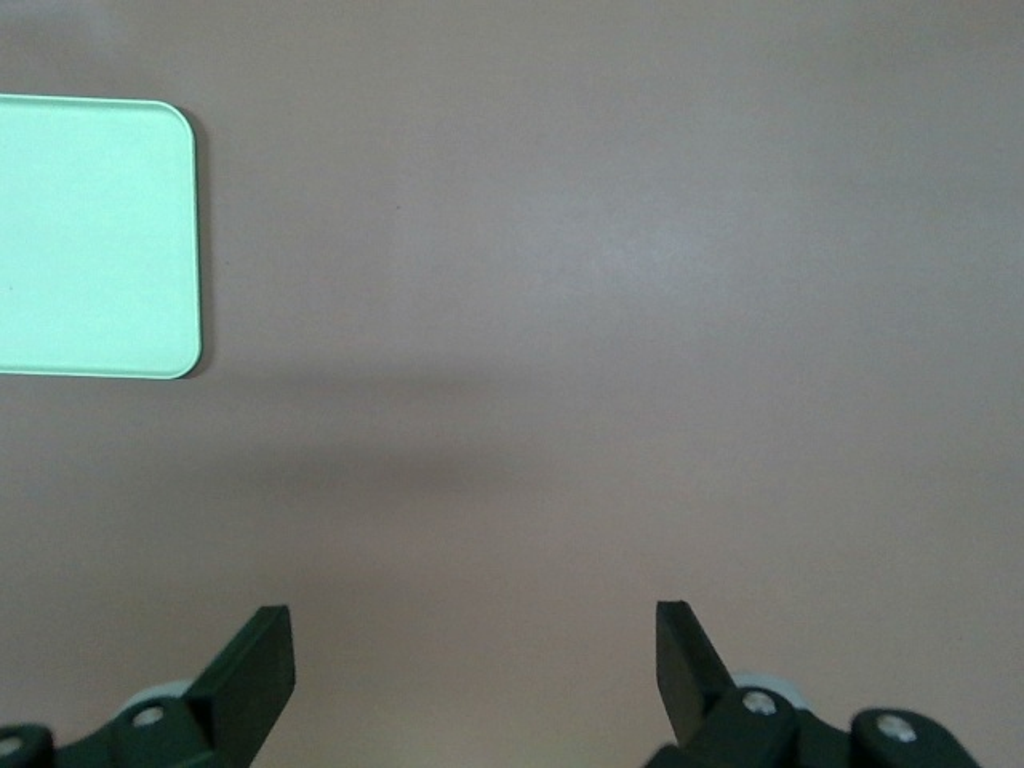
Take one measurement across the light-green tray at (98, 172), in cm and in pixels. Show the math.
Actual size ~ 26.6 cm
Opposite edges: (100, 100), (100, 375)
Size in pixels = 375 - 100 = 275 px
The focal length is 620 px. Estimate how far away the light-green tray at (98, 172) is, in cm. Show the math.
Distance = focal length * actual size / size in pixels = 620 * 26.6 / 275 = 60.0 cm
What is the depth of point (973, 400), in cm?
62.8
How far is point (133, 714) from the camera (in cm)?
10.3
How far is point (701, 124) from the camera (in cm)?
59.2
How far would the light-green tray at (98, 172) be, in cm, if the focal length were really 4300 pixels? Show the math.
Distance = focal length * actual size / size in pixels = 4300 * 26.6 / 275 = 415.9 cm
